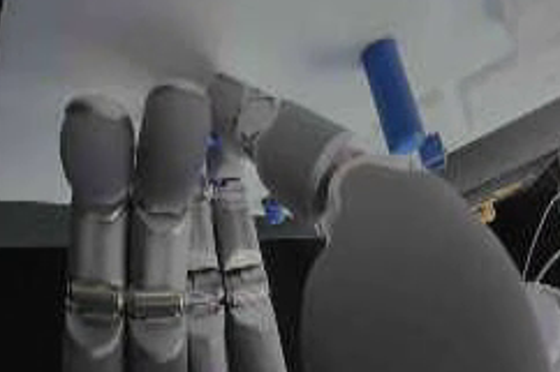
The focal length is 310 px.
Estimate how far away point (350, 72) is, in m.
0.15
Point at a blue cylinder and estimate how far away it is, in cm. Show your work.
Pixel: (399, 114)
Edges: (377, 42), (409, 151)
Apparent size = √((409 − 377)² + (151 − 42)²) = 114 px
Real size ≈ 4.0 cm
Depth = focal length × real size / apparent size = 310 × 4.0 / 114 = 10.9 cm
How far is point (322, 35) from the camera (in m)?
0.12
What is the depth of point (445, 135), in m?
0.27
